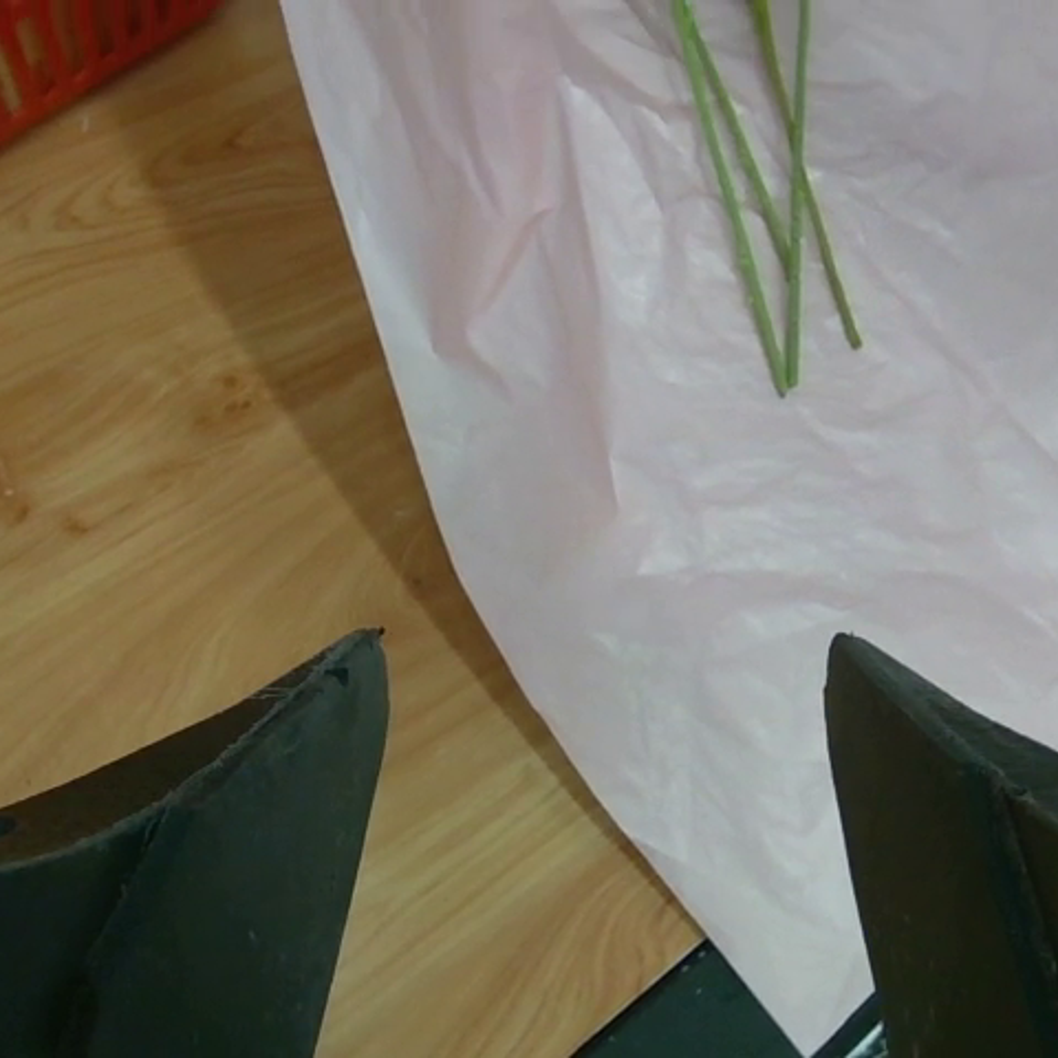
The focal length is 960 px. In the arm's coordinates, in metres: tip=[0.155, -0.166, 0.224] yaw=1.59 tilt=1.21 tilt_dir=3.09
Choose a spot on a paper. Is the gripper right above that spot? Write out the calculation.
Paper: pixel (1006, 497)
Where the gripper would land: (491, 762)
Gap right in the image ≈ 0.226 m
Gap up in the image ≈ 0.123 m
Image right, in the arm's axes = (cos(yaw), sin(yaw)) = (cos(1.59), sin(1.59)) = (-0.019, 1.000)
Image up, in the arm's axes = (-sin(yaw), cos(yaw)) = (-1.000, -0.019)
Move = gap right × image right + gap up × image up = 0.226 × (-0.019, 1.000) + 0.123 × (-1.000, -0.019) = (-0.127, 0.224) m
New position = tip + move = (0.155, -0.166) + (-0.127, 0.224) = (0.028, 0.058) m
Length of the move = √((-0.127)² + 0.224²) = 0.257 m
Lined up (within 0.02 m)? 0.257 ≥ 0.02, so no
